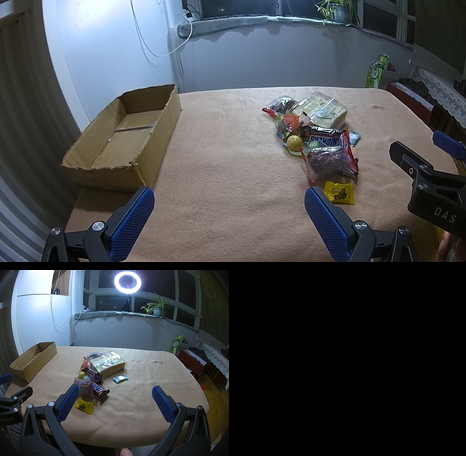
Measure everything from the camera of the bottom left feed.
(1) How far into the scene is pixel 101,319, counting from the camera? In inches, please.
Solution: 30.5 in
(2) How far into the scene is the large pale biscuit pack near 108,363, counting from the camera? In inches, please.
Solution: 11.6 in
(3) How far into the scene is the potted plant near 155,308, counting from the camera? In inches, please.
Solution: 26.5 in
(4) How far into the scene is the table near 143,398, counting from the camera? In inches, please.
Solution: 8.2 in
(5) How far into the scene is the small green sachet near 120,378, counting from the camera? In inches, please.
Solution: 10.7 in
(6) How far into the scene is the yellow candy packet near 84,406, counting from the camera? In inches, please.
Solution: 6.8 in
